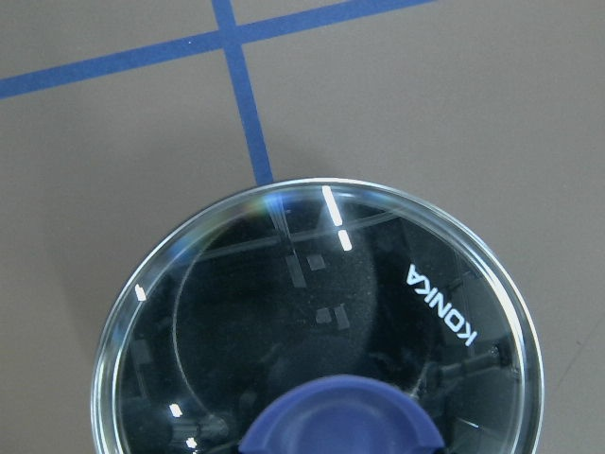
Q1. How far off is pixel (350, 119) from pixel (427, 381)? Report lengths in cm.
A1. 14.8 cm

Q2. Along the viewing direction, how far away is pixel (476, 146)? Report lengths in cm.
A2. 25.5 cm

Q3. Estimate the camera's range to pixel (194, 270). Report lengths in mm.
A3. 223 mm

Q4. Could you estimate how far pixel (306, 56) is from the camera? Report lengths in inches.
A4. 9.6 in

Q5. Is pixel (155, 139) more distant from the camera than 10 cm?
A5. yep

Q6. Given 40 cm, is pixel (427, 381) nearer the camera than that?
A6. yep

